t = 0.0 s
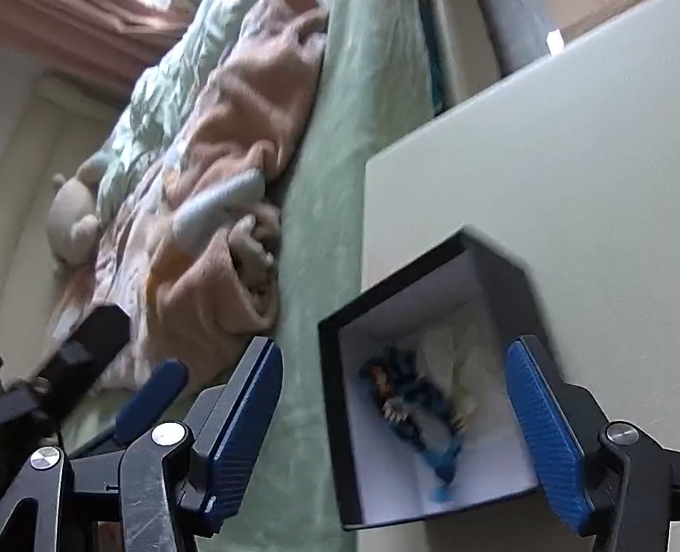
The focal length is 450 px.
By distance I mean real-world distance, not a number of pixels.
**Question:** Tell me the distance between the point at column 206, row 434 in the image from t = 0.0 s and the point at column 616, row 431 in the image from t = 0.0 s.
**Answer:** around 3.1 inches

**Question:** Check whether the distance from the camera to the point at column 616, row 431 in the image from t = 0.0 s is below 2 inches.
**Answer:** no

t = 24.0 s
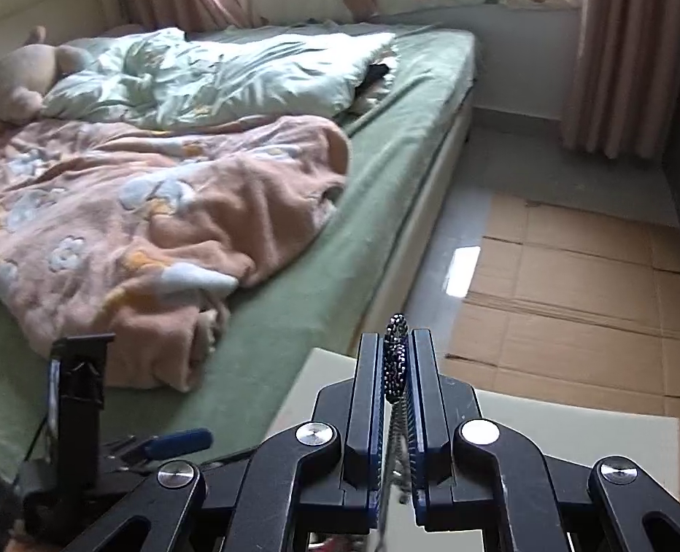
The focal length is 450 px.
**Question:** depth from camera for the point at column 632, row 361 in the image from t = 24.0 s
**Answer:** around 35.8 inches

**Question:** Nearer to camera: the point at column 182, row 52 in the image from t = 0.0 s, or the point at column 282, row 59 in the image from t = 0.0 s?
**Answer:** the point at column 282, row 59 in the image from t = 0.0 s

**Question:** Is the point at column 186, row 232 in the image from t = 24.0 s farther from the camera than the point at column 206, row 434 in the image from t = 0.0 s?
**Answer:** yes

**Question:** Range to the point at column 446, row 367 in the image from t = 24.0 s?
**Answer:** around 39.7 inches

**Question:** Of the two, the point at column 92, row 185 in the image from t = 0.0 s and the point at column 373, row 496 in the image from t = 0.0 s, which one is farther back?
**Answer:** the point at column 92, row 185 in the image from t = 0.0 s

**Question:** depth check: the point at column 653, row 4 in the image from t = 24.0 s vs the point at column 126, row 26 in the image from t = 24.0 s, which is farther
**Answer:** the point at column 126, row 26 in the image from t = 24.0 s

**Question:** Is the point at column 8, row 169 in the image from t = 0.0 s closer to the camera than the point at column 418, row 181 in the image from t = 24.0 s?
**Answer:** no

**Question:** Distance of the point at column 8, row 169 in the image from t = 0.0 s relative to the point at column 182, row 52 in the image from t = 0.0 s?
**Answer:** around 58.6 inches

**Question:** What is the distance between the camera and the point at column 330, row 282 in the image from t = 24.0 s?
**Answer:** around 24.7 inches

